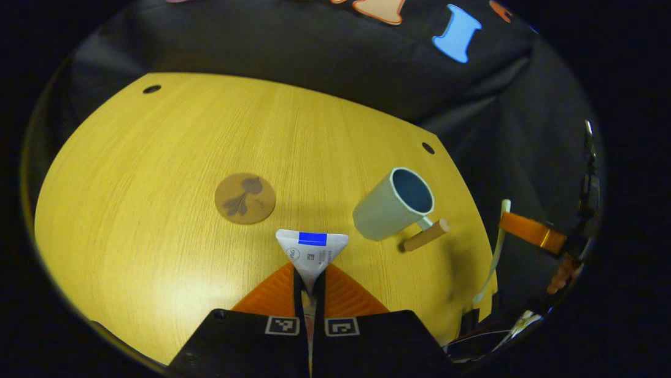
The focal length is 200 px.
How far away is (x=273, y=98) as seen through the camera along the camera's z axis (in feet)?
1.315

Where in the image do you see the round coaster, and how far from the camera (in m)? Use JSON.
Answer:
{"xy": [245, 198], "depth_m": 0.231}

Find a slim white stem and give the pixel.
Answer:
(496, 249)

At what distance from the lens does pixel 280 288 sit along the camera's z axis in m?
0.098

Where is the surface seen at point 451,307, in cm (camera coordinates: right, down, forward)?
(22.2, 24.3, 25.0)

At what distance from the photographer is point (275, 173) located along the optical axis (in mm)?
279

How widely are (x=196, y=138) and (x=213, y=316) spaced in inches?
11.96

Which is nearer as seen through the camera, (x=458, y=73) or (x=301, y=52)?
(x=301, y=52)

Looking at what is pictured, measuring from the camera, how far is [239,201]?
0.225 metres

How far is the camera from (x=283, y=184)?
0.271 m

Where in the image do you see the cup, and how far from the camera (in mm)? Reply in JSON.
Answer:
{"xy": [393, 204], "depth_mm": 216}

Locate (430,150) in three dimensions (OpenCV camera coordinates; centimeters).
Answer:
(31.0, -13.7, 57.3)

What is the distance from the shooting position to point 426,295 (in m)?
0.247

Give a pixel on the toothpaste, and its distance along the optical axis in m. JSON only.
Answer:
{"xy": [312, 256], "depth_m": 0.120}

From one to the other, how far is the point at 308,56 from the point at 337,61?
81mm

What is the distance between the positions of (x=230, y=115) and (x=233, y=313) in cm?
37.0

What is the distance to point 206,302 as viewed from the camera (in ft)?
0.449

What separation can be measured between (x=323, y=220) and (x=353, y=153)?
0.187 metres

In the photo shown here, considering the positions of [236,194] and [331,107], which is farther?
[331,107]

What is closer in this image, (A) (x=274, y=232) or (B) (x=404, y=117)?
(A) (x=274, y=232)

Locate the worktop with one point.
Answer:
[135,205]

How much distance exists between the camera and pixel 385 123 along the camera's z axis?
54.9cm
